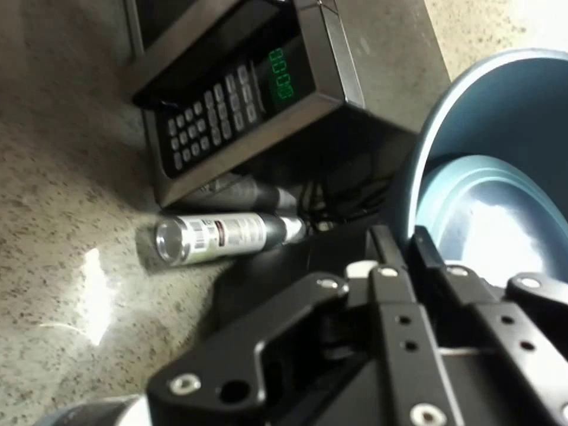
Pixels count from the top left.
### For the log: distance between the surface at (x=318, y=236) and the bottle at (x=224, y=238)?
Around 4.3 in.

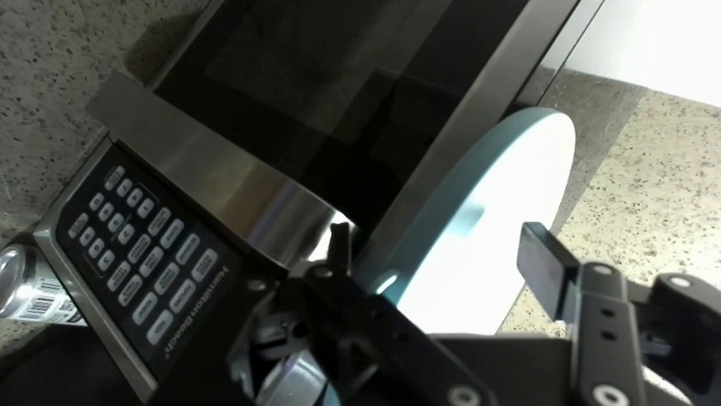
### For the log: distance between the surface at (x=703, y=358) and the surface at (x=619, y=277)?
Around 1.1 in.

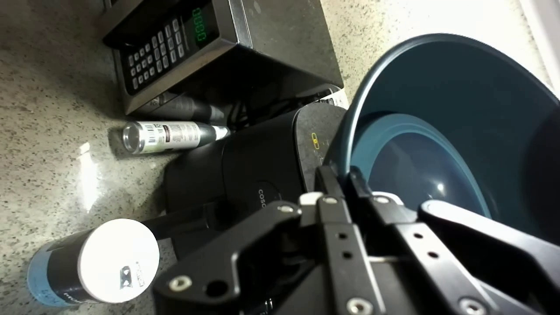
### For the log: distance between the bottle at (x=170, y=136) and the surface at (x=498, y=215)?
Around 18.6 in.

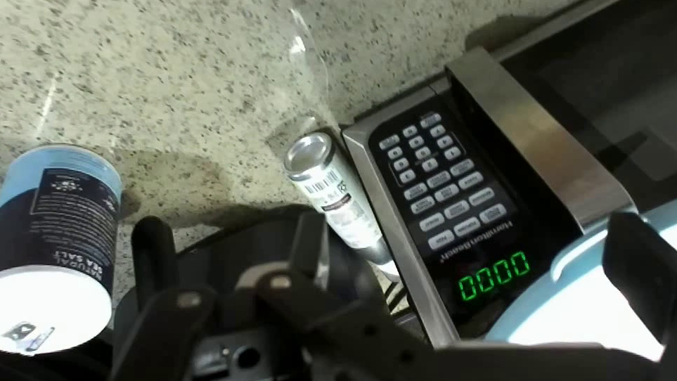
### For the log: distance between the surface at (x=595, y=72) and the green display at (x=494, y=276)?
Around 7.3 in.

